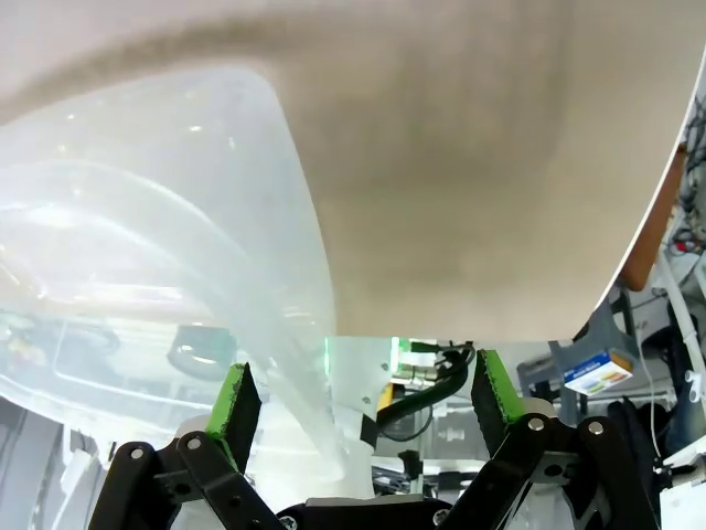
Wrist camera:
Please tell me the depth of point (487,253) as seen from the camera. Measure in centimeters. 19.4
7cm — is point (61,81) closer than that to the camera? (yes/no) no
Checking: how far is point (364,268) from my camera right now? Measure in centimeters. 21.3
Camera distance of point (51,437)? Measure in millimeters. 2850
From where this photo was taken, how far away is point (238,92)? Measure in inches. 5.5
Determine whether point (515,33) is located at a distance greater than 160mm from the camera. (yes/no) no
